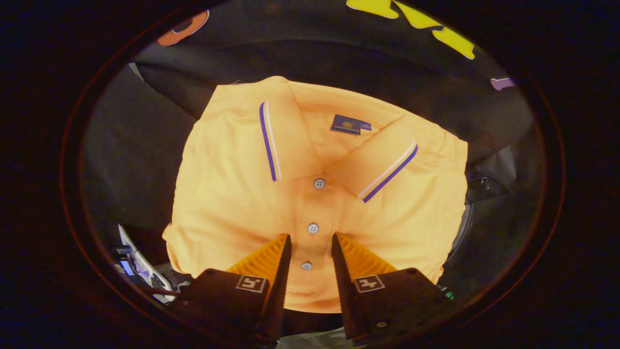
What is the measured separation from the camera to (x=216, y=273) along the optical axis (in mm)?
57

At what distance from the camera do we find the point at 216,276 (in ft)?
0.183
